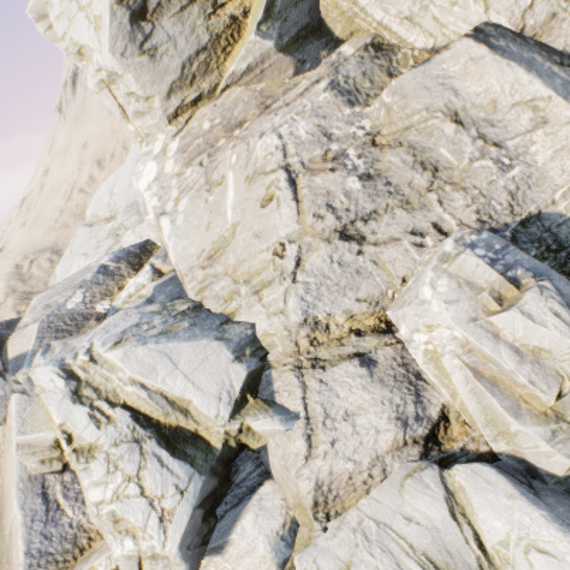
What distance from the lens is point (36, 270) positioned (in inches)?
1195

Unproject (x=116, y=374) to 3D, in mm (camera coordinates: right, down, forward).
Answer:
(-3481, 1871, 9249)

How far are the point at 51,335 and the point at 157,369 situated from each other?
5.07 m

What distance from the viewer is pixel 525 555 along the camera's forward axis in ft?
19.3

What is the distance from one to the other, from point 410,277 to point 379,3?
7.03 metres

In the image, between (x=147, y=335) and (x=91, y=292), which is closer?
(x=147, y=335)

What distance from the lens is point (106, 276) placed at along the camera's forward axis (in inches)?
517

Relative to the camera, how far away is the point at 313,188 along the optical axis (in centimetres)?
1038

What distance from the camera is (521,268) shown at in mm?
7147

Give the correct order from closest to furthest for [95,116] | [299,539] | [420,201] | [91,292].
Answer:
[299,539]
[420,201]
[91,292]
[95,116]

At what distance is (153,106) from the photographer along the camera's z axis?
45.8 feet

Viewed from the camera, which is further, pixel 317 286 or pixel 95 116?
pixel 95 116

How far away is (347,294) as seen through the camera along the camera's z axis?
356 inches

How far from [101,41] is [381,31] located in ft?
24.8

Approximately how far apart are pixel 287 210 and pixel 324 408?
14.8 feet

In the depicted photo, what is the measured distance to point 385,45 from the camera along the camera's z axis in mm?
11773

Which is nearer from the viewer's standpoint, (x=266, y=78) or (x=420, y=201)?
(x=420, y=201)

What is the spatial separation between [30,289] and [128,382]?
23.3 m

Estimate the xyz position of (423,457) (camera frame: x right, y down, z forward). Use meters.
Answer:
(2.35, 2.95, 7.45)

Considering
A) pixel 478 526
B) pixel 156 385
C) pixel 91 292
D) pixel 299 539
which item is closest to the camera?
pixel 478 526

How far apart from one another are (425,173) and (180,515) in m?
8.38

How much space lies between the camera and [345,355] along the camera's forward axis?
8.60 meters

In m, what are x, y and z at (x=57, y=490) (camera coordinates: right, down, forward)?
(-5.13, 4.64, 9.86)
